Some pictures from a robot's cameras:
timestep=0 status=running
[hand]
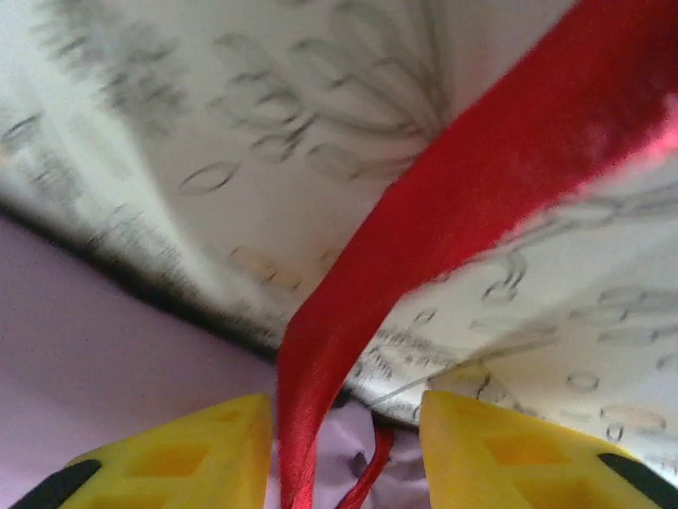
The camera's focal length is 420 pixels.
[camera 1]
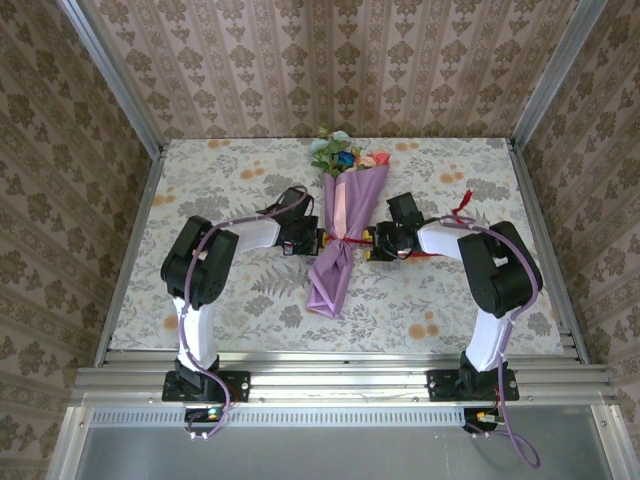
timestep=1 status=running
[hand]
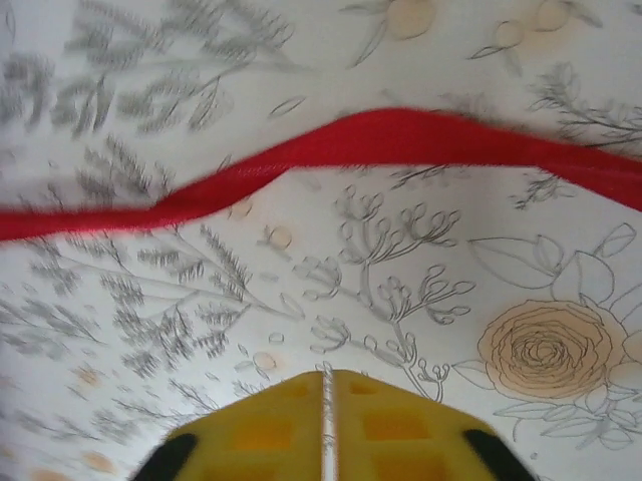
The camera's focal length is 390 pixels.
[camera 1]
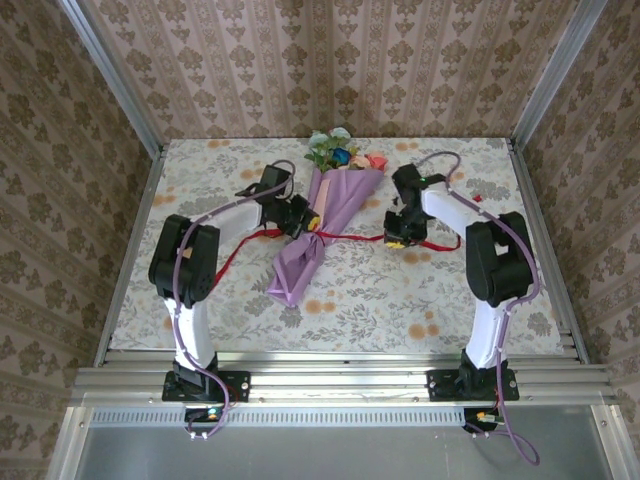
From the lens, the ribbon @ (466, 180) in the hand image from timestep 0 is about 3.8 centimeters away.
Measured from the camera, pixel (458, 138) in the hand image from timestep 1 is 9.9 centimeters away.
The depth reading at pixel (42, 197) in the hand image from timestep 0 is 8.8 centimeters.
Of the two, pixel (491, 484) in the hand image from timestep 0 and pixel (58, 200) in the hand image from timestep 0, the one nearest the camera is pixel (491, 484) in the hand image from timestep 0.
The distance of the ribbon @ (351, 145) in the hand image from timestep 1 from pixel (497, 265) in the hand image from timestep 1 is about 5.4 centimeters.
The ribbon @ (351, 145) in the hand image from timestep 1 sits 10.6 centimeters from the camera.
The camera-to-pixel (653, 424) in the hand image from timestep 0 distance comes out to 6.7 centimeters.
